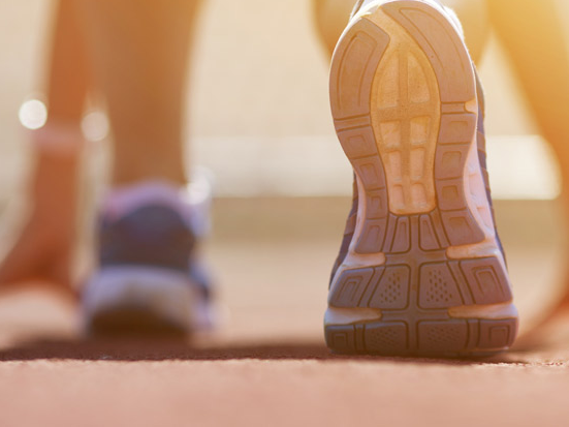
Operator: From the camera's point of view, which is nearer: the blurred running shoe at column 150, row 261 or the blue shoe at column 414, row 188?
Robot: the blue shoe
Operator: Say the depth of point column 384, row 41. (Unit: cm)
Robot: 91.2 centimeters
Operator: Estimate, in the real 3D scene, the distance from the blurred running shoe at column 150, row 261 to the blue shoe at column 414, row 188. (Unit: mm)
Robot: 326 millimeters
